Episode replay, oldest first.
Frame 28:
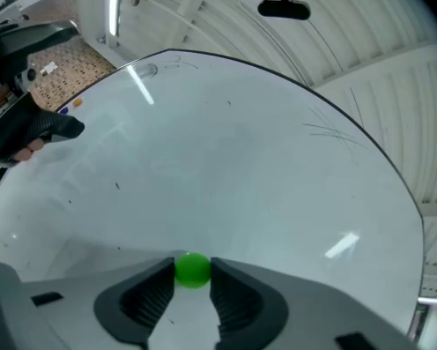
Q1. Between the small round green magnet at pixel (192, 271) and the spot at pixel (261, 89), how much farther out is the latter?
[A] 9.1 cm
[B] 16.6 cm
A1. B

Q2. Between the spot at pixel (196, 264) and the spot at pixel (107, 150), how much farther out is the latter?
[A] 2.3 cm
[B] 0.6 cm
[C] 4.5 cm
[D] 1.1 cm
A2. C

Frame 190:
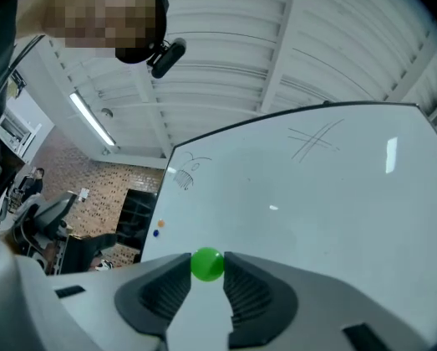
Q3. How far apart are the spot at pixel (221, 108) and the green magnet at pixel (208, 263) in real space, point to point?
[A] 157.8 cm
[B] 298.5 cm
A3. A

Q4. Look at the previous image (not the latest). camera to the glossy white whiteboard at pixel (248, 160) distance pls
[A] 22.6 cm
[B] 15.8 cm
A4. B

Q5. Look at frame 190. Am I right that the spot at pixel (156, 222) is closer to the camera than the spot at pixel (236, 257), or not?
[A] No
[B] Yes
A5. A

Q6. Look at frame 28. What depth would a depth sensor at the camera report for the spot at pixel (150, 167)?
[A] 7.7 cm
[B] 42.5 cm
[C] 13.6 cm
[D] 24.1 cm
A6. C

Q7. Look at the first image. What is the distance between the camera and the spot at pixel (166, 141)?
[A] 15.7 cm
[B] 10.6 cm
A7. A

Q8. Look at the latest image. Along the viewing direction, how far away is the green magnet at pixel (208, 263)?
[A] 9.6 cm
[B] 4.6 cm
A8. A

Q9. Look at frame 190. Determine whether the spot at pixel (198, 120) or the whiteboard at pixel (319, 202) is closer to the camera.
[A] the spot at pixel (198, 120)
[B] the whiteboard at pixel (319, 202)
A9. B

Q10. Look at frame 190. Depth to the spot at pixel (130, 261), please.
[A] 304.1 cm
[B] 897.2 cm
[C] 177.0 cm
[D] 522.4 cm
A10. C

